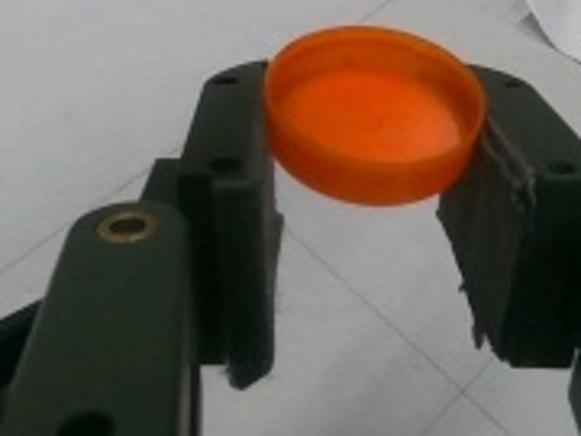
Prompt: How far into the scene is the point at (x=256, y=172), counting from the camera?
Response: The depth is 0.083 m.

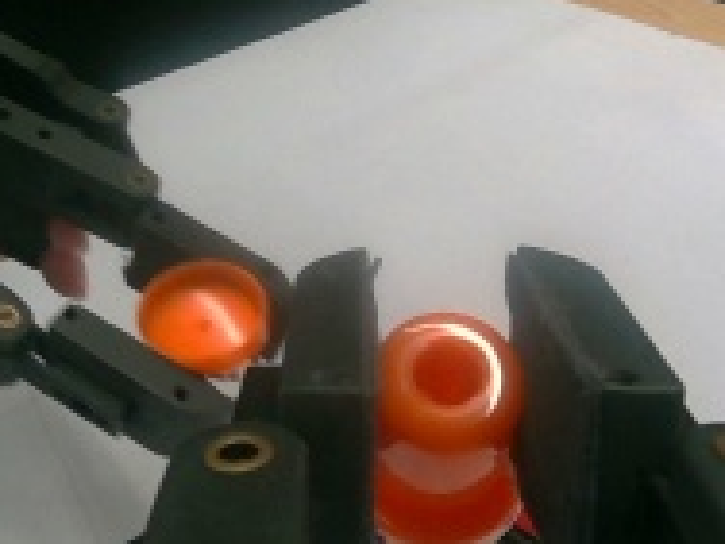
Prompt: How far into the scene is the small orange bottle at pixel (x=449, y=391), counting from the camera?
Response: The depth is 0.093 m.

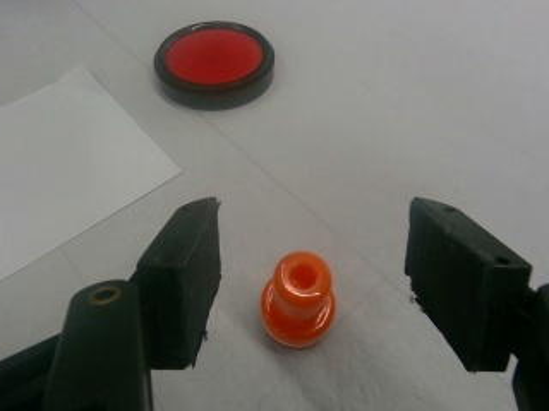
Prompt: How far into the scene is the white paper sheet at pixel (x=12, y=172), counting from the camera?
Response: The depth is 0.181 m.

